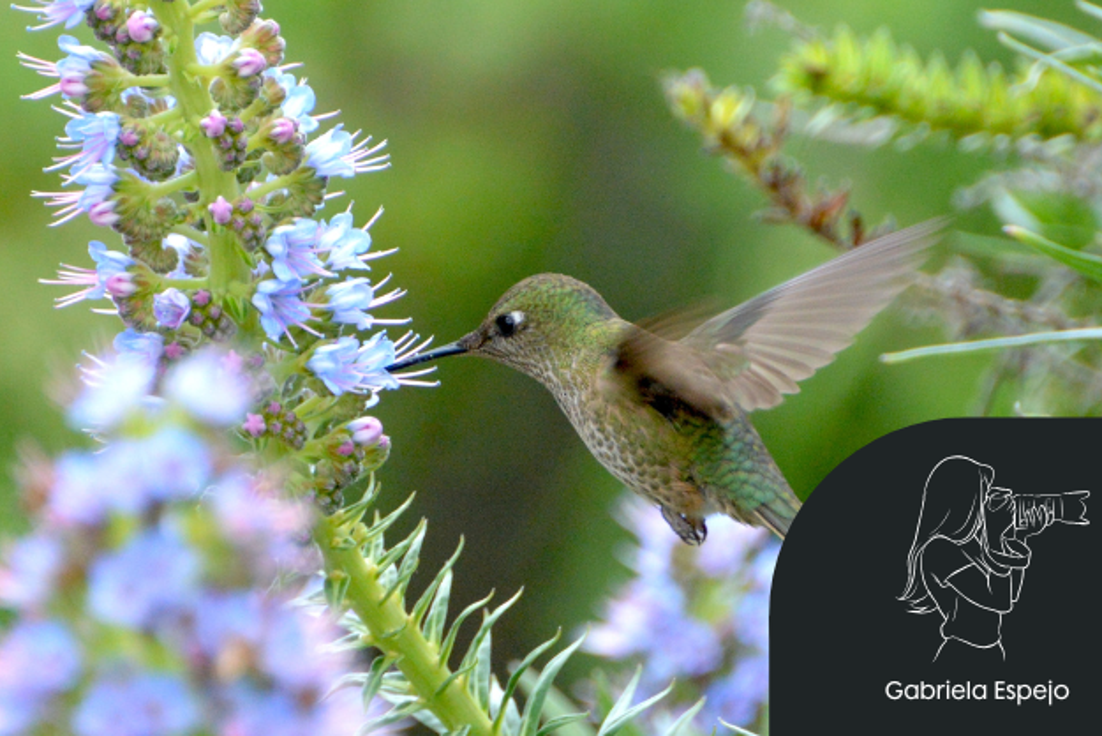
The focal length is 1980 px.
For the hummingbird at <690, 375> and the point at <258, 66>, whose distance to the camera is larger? hummingbird at <690, 375>
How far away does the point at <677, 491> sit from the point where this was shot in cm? 31.2
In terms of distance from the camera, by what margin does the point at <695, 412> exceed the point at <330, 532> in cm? 7.6
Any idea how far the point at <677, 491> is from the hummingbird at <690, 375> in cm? 1.9
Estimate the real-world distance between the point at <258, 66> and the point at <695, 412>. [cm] 11.0
